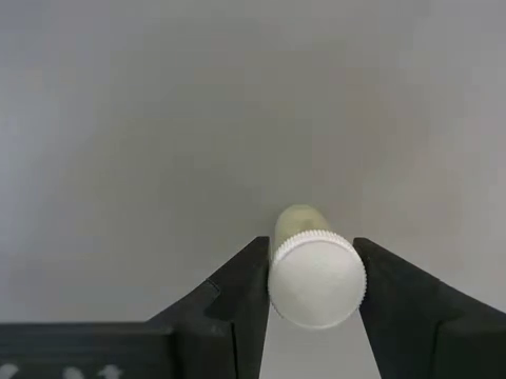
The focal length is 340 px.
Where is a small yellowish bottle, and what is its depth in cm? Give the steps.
Position in the image: (309, 266)
Endpoints: (270, 263), (365, 272)
Size in the image = sqrt((365 - 270)^2 + (272 - 263)^2) = 95 px
True size: about 2.4 cm
Depth = focal length * true size / size in the image = 340 * 2.4 / 95 = 8.6 cm
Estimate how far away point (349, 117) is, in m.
0.146
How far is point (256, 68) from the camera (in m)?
0.143
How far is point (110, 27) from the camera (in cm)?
14.0
